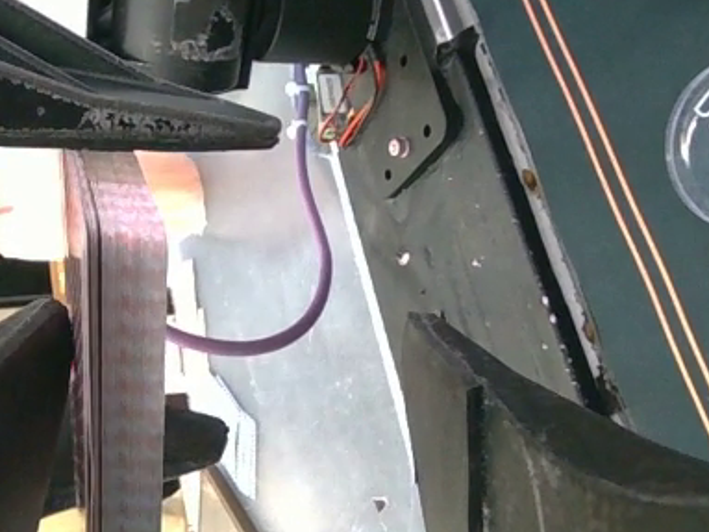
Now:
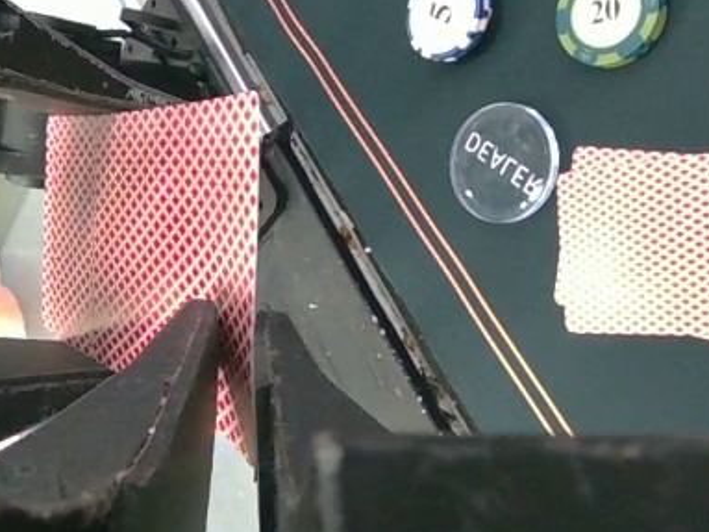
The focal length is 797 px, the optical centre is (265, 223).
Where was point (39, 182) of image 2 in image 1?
hidden
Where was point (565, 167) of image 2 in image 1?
out of view
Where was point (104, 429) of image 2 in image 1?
on the gripper
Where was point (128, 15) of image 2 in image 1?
out of view
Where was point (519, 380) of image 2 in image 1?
out of view
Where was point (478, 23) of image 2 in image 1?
out of view
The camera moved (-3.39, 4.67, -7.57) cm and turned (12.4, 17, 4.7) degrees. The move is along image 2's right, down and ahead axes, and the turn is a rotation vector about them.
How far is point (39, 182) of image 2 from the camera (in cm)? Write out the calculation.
Match in image 1: hidden, so can't triangulate
Depth ≈ 43.1 cm
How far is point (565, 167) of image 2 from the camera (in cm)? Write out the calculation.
Match in image 1: out of view, so can't triangulate
Depth ≈ 31.4 cm
